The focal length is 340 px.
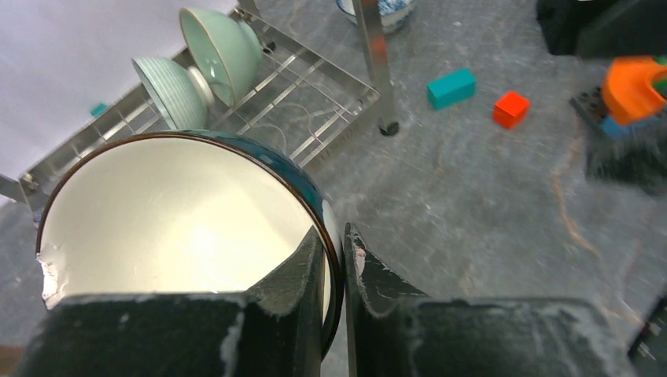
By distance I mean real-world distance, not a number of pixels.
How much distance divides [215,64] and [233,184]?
0.339 meters

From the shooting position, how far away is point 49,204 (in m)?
0.122

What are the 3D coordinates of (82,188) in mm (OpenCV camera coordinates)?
(-96, 0, 127)

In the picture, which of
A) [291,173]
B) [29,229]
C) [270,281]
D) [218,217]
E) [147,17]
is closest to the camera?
[270,281]

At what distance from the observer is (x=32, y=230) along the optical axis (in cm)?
48.5

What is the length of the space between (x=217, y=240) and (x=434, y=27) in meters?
0.436

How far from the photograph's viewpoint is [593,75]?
0.378m

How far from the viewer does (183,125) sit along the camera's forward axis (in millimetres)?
377

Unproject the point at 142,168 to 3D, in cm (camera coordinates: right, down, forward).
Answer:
(-8.1, -0.9, 13.9)

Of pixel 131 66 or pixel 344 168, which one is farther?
pixel 131 66

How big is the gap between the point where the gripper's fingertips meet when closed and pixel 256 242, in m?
0.049

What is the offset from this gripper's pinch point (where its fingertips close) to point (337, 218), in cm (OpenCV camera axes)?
(0.0, 1.4, 22.6)

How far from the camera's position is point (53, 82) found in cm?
51.3

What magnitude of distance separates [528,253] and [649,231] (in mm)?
102

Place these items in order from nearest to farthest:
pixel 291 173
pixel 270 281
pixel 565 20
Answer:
pixel 270 281, pixel 291 173, pixel 565 20

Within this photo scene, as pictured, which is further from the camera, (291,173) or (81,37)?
(81,37)

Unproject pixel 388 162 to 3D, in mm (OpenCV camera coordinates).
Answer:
(57, -32, 392)

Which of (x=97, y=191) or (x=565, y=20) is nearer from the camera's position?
(x=97, y=191)

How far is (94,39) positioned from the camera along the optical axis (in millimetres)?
519

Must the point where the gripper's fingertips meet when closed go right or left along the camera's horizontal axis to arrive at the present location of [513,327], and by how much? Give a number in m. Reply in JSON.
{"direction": "right", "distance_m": 0.018}

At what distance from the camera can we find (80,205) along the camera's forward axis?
0.427 feet

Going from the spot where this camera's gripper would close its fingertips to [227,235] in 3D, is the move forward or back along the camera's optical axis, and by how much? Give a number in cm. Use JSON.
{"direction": "forward", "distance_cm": 2.4}

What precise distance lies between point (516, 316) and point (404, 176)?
0.351 m

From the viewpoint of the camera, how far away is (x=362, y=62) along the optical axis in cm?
47.4

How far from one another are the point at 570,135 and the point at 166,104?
1.397 ft

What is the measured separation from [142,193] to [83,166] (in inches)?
1.15

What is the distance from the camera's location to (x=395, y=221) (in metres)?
0.358
